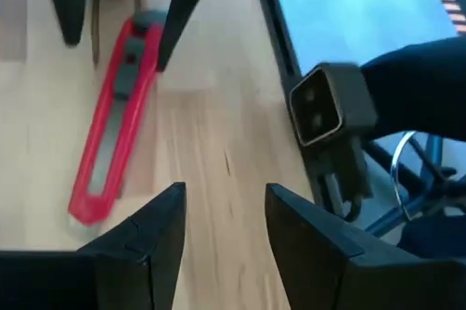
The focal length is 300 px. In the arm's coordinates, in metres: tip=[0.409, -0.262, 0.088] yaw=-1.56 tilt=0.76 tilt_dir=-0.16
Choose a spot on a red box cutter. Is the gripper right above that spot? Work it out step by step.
Red box cutter: pixel (112, 123)
Spot straight below the gripper: (191, 230)
Offset right in the picture ≈ -0.056 m
Offset up in the picture ≈ 0.068 m
Picture right, in the arm's axes = (cos(yaw), sin(yaw)) = (cos(-1.56), sin(-1.56)) = (0.011, -1.000)
Picture up, in the arm's axes = (-sin(yaw), cos(yaw)) = (1.000, 0.011)
Move = offset right × picture right + offset up × picture up = -0.056 × (0.011, -1.000) + 0.068 × (1.000, 0.011) = (0.067, 0.057) m
Target = tip + move = (0.409, -0.262) + (0.067, 0.057) = (0.476, -0.205) m
Distance to move = √(0.067² + 0.057²) = 0.088 m
Lined up (within 0.02 m)? 0.088 ≥ 0.02, so no
